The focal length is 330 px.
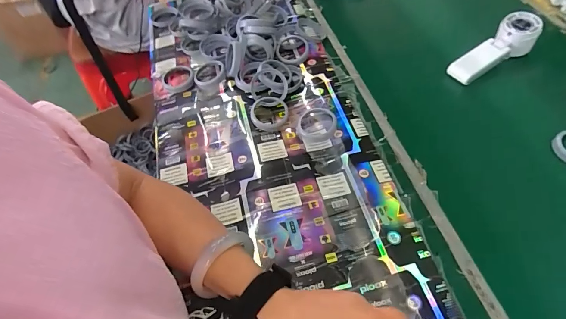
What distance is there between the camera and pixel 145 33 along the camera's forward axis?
1.084 metres

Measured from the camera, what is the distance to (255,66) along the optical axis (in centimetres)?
58.1

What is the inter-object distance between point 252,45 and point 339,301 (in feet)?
1.443

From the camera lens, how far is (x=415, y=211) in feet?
1.363

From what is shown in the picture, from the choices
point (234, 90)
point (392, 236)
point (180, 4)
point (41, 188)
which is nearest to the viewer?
point (41, 188)

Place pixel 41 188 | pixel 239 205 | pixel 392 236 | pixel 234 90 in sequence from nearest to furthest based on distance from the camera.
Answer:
1. pixel 41 188
2. pixel 392 236
3. pixel 239 205
4. pixel 234 90

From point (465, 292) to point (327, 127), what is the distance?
0.273m

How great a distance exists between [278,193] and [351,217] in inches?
3.91

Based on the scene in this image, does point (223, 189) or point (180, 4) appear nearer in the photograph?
point (223, 189)

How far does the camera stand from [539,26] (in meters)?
0.536

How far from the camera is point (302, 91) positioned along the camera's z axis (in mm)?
556

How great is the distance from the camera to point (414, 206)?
1.379ft

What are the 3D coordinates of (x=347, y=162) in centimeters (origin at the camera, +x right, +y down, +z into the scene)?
(9.1, 0.5, 46.7)

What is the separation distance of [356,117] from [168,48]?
1.351ft

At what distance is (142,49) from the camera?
1136mm

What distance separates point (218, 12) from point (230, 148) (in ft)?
1.109

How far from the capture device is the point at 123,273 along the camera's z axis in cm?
21.6

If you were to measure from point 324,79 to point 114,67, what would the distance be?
3.218 feet

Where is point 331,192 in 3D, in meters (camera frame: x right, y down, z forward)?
(0.065, 0.045, 0.447)

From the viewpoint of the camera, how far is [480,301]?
356 mm

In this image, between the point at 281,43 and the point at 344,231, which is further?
the point at 281,43

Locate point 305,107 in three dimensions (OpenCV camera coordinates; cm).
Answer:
(3.6, -8.2, 53.0)

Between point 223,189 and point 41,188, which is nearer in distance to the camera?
point 41,188
